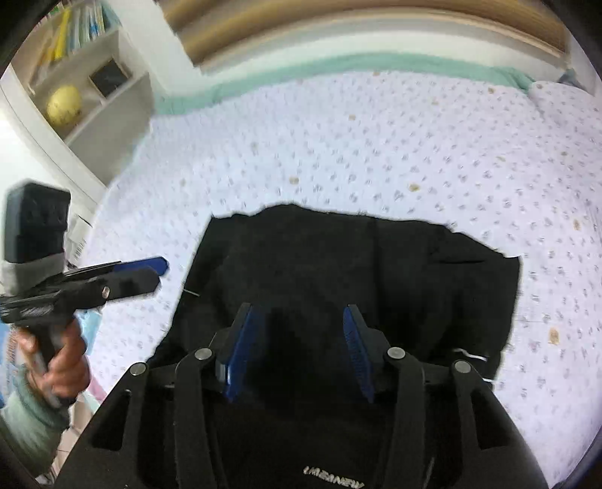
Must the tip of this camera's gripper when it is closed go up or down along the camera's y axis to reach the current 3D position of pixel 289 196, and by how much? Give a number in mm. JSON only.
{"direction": "up", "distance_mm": 141}

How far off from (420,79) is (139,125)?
1371 mm

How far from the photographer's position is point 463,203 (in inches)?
11.74

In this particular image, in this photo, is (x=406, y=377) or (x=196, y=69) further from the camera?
(x=196, y=69)

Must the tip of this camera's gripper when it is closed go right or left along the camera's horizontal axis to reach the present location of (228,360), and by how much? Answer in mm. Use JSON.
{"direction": "left", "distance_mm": 26}

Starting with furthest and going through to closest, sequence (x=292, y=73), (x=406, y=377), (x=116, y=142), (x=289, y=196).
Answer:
1. (x=116, y=142)
2. (x=292, y=73)
3. (x=289, y=196)
4. (x=406, y=377)

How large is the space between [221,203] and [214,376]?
1.549 ft

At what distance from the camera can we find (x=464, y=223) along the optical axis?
286 millimetres

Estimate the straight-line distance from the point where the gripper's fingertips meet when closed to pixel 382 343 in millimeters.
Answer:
54

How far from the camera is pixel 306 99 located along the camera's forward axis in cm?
55.7

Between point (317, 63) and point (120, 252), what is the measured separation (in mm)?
910

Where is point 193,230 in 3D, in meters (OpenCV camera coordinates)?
(-0.243, -0.052, 0.493)

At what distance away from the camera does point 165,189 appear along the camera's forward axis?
640 millimetres

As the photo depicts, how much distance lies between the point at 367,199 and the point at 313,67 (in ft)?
1.93

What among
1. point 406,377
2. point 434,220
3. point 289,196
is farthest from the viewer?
point 289,196

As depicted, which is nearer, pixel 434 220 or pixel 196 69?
pixel 434 220

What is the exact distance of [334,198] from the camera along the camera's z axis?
394 mm

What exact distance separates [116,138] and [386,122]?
4.121 ft

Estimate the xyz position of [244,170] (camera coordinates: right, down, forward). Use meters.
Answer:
(-0.129, -0.193, 0.515)

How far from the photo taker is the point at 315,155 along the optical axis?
45.6 cm

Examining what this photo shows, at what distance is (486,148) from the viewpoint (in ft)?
1.01

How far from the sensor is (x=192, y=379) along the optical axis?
0.06 m

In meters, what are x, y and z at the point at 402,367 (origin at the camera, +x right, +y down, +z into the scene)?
(0.036, 0.040, 0.068)

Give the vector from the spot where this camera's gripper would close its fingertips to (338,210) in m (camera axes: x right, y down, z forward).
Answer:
(0.064, -0.107, 0.252)

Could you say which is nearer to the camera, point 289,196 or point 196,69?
point 289,196

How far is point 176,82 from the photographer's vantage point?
80.7cm

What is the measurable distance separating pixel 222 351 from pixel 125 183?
3.627 ft
